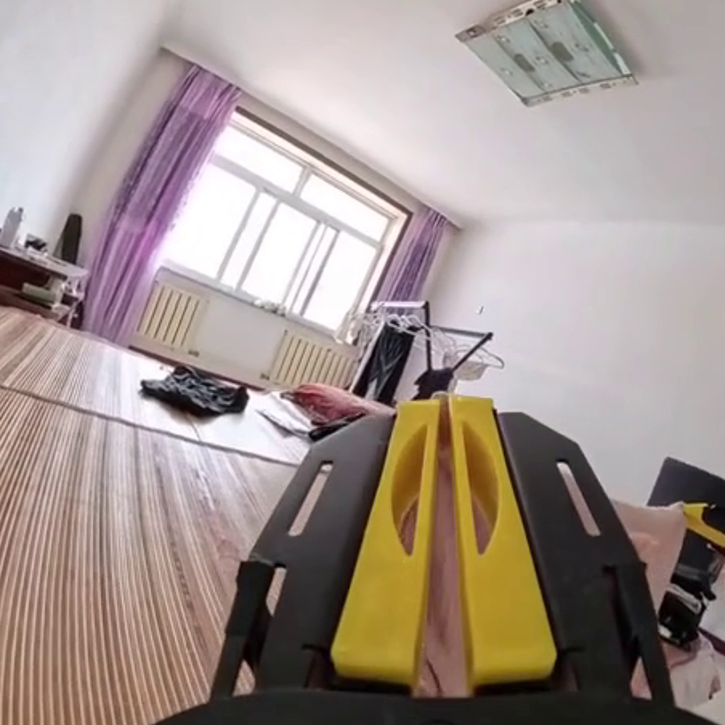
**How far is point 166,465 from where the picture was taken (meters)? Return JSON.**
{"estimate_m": 1.22}

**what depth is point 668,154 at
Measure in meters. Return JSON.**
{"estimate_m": 2.81}

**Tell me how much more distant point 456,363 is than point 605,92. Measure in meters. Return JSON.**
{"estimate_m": 1.70}

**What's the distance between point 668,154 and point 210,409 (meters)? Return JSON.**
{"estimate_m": 3.60}

